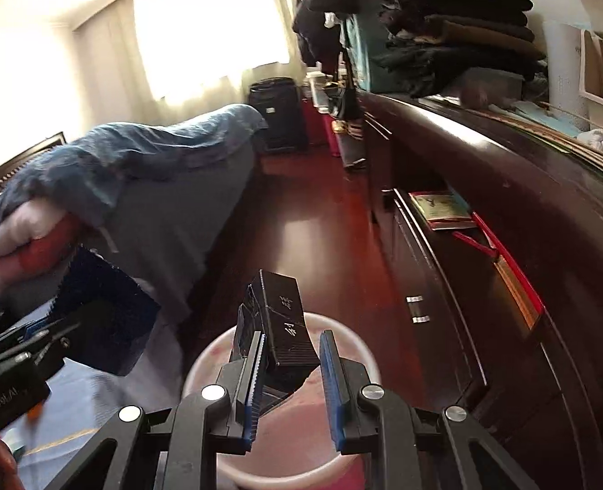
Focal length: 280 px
Input: Give the pixel coordinates of a small black packet.
Output: (282, 315)
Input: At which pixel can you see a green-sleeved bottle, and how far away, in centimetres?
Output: no green-sleeved bottle in this image
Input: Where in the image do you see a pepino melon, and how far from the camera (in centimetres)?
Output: not found
